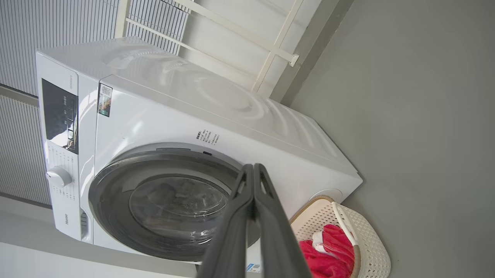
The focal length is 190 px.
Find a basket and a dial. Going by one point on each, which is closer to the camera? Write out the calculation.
Basket: pixel (318, 214), depth ~ 56.3 cm
Dial: pixel (59, 177), depth ~ 44.7 cm
Depths: 44.7 < 56.3
Closer: dial
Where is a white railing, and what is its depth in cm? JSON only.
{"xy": [270, 46], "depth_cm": 114.3}
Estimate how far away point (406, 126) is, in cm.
49.0
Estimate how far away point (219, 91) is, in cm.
59.1
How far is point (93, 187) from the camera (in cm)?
42.8
